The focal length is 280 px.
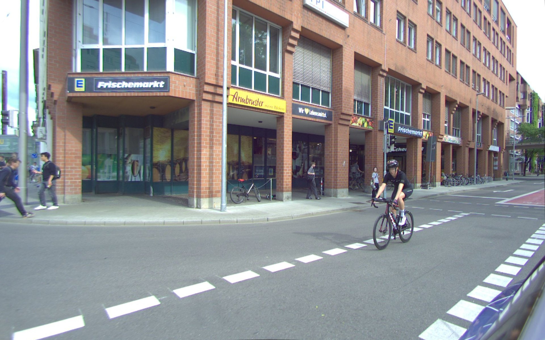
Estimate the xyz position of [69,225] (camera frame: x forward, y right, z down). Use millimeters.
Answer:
(7373, -5223, 1477)

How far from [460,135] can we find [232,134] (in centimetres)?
2332

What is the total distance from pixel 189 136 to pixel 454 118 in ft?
95.2

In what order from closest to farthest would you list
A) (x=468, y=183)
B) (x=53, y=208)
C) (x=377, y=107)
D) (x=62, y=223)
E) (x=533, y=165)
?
(x=62, y=223) → (x=53, y=208) → (x=377, y=107) → (x=468, y=183) → (x=533, y=165)

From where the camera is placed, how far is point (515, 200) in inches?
545

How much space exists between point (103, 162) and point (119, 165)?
656mm

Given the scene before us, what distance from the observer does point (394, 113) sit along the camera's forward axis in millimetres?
19047

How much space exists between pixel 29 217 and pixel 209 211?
16.0ft

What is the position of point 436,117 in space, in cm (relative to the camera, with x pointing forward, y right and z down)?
(2286, 1361, -388)

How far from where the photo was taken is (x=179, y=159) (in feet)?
43.6

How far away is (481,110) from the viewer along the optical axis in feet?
98.4

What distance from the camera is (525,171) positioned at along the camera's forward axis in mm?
63259

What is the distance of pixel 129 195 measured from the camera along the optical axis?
12.4m

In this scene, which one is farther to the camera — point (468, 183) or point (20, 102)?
point (468, 183)

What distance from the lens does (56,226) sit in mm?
7145

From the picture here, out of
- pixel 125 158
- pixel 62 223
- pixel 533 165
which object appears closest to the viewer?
pixel 62 223

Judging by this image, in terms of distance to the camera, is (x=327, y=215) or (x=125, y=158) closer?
(x=327, y=215)

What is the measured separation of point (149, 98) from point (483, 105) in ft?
112

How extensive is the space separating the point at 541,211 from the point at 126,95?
15032 mm

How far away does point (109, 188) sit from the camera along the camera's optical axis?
13.1m

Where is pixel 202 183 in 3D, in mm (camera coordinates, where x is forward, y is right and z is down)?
(9560, -2242, 546)

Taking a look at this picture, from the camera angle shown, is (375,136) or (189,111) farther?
(375,136)

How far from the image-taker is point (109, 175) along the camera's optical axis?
13.2m
